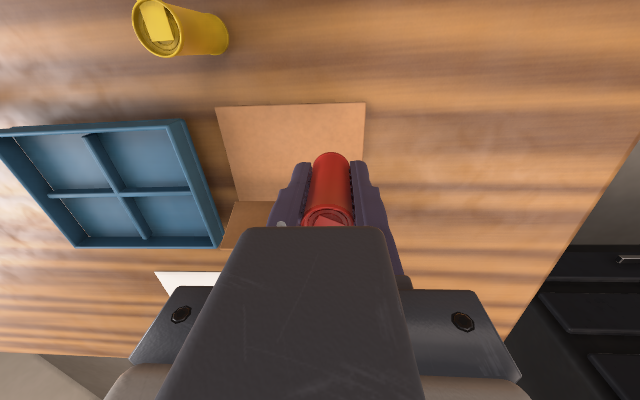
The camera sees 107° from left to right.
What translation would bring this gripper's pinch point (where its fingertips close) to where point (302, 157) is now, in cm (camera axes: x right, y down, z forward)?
(-2.5, -2.4, 7.3)

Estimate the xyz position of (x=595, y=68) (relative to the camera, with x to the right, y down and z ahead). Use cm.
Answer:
(21.8, -10.4, 18.7)

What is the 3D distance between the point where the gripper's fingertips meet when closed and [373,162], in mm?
90

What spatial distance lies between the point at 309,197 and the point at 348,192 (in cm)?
2.2

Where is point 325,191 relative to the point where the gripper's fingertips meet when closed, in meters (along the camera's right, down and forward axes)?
(-0.005, 0.015, -0.045)

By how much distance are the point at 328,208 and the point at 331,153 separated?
0.067 m

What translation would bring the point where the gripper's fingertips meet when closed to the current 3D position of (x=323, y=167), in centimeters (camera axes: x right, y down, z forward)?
(-0.5, -0.1, -1.8)

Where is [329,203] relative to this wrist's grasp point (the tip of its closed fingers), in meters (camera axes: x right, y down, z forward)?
(-0.003, 0.021, -0.055)

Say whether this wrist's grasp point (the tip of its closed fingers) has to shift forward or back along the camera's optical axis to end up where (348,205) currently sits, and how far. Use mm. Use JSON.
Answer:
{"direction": "back", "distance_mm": 48}

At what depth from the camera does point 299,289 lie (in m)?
0.038

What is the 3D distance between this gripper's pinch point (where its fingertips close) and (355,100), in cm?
8.5

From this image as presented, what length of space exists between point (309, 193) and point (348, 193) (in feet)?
0.071

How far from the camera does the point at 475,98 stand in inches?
8.04

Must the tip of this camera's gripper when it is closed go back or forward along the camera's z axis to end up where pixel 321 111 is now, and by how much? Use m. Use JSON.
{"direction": "forward", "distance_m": 0.048}

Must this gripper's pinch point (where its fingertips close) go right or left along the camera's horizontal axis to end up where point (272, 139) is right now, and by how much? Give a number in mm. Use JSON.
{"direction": "left", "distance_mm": 54}

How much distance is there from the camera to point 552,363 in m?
0.750

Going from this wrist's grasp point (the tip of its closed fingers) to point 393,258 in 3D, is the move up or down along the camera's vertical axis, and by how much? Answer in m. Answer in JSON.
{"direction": "down", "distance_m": 0.040}

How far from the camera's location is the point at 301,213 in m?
0.119

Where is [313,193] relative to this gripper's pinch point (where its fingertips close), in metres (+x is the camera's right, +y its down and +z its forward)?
(-0.011, 0.016, -0.041)

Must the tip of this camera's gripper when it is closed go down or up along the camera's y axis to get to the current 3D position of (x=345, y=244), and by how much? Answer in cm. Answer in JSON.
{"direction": "down", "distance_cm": 2.8}
